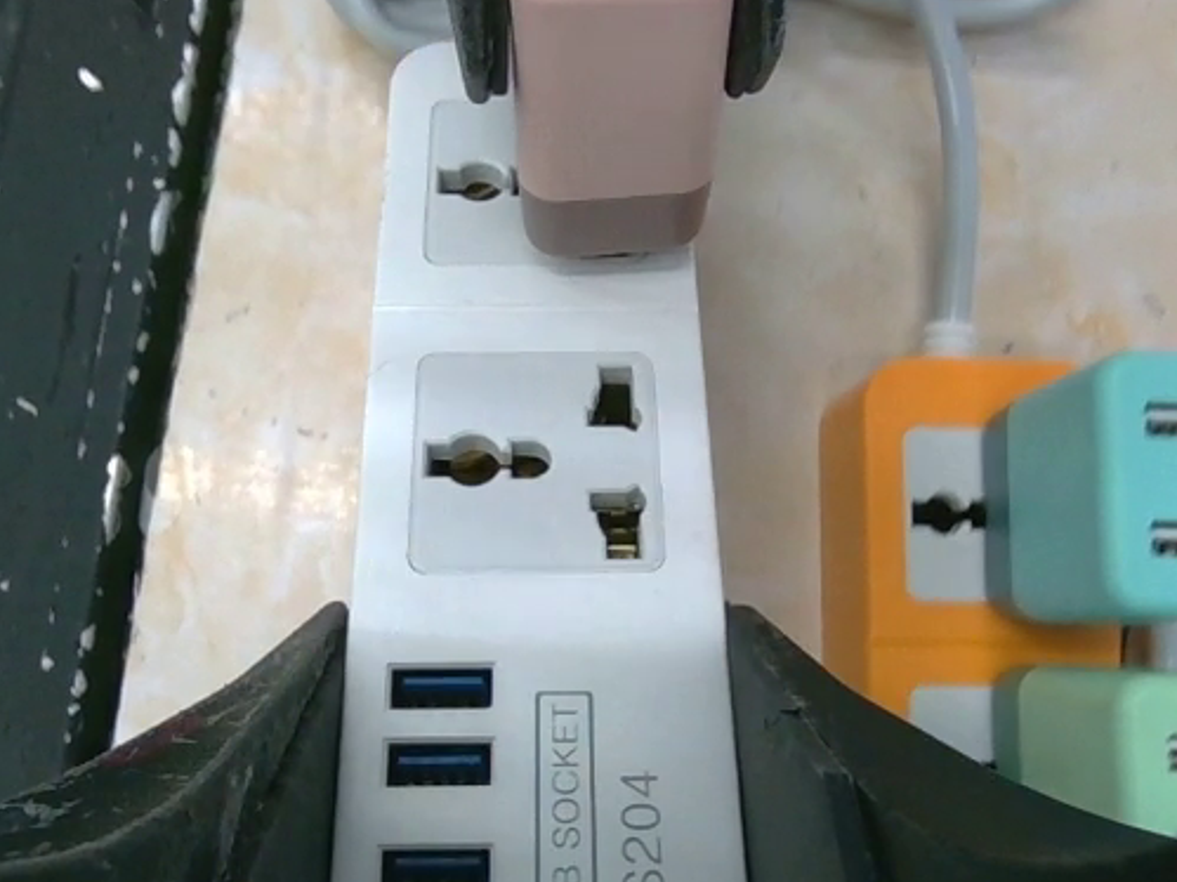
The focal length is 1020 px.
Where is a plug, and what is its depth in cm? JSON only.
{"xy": [1128, 461], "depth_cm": 15.0}
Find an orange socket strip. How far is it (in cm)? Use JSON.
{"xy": [904, 642], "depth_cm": 19.0}
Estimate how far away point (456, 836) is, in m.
0.119
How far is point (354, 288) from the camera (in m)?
0.231
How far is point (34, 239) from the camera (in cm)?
22.9
